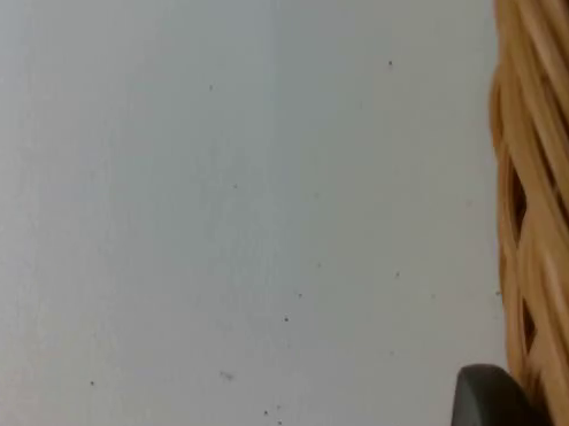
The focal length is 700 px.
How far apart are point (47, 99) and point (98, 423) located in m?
0.076

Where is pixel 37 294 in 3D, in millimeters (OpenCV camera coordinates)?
(-57, 19, 163)

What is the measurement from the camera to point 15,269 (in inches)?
6.45

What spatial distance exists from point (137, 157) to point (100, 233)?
20 millimetres

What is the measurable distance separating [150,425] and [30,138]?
72 millimetres

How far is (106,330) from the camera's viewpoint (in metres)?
0.162

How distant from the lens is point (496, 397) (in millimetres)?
103

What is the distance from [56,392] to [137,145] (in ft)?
0.194

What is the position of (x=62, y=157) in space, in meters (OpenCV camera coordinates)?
(-0.052, -0.013, 0.165)

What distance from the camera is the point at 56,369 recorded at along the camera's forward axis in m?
0.162

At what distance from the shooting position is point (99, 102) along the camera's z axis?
0.166m

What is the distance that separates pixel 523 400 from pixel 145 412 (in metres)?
0.089

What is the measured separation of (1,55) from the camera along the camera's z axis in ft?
0.561

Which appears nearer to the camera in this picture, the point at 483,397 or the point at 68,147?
the point at 483,397

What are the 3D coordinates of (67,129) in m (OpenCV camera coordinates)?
(-0.051, -0.020, 0.166)

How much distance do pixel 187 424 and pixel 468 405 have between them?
0.074m

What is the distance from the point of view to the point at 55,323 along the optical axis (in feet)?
0.533

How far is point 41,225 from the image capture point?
0.164 meters

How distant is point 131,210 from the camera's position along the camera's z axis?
6.45 inches

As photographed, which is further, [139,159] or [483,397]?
[139,159]
